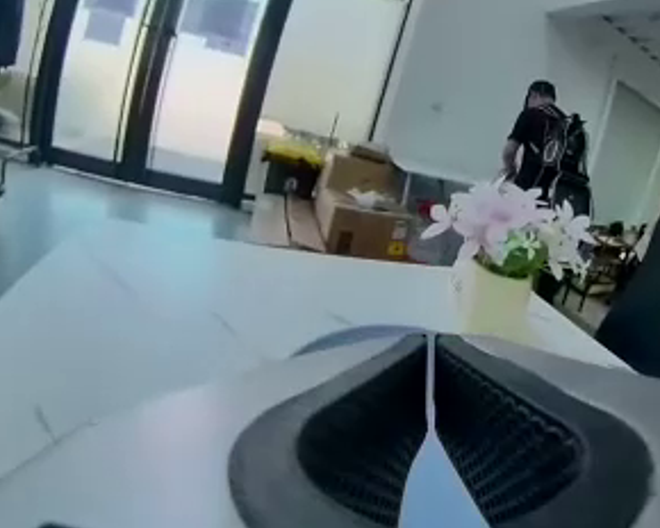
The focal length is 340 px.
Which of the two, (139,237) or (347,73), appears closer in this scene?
(139,237)

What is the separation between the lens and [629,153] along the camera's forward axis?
2815 millimetres

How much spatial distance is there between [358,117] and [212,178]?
1221 mm

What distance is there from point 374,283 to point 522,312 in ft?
0.700

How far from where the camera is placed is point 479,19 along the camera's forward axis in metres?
1.997

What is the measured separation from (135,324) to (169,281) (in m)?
0.083

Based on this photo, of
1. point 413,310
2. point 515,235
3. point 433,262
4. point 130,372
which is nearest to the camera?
point 130,372

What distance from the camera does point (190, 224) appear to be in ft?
7.602

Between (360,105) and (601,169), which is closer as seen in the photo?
(360,105)

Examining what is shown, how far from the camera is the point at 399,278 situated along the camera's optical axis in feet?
1.744

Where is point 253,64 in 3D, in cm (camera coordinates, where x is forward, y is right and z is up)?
(224.7, -61.6, 138.0)

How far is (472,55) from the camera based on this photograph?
2.125 metres

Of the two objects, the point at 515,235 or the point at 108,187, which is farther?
the point at 108,187

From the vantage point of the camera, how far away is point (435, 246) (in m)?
2.030

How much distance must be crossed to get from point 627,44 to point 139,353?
4.250 m

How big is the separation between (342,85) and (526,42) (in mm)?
1614

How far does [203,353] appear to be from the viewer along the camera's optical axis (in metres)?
0.319

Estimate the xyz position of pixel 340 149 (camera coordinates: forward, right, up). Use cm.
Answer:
(225.9, 4.9, 76.7)

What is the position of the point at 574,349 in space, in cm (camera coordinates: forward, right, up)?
(41.2, 32.7, -13.9)

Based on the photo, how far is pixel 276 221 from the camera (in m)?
1.980

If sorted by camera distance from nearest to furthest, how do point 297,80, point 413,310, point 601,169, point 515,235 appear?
point 515,235, point 413,310, point 297,80, point 601,169

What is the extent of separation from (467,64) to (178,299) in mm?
2626

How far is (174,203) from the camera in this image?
250.6 cm
